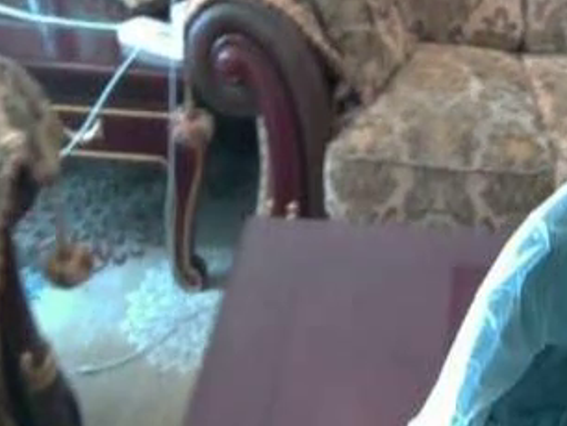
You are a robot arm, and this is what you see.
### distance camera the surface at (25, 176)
That's 1.09 metres.

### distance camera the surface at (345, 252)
That's 1.00 metres.

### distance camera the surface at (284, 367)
That's 0.80 metres.

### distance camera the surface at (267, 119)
That's 1.45 metres.

